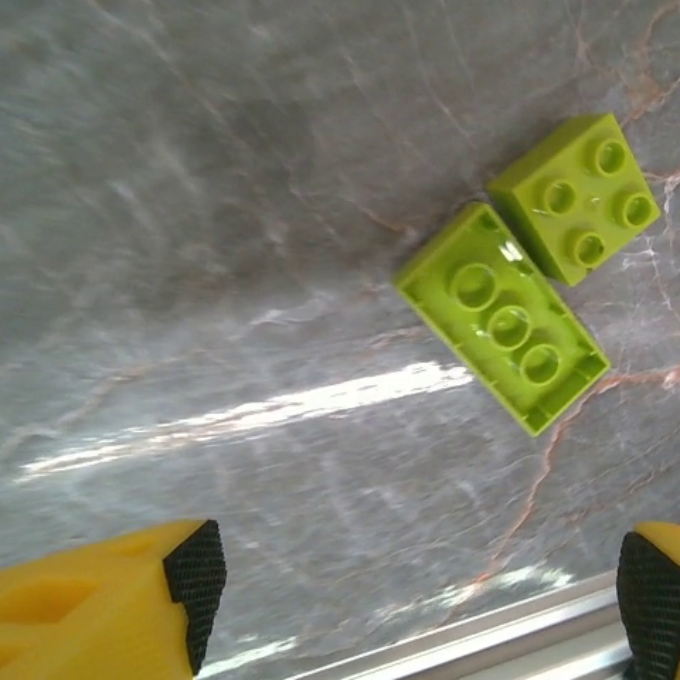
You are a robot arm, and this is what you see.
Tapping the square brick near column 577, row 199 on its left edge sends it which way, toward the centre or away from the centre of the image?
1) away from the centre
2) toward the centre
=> 1)
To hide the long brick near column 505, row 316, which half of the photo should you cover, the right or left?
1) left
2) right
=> 2)
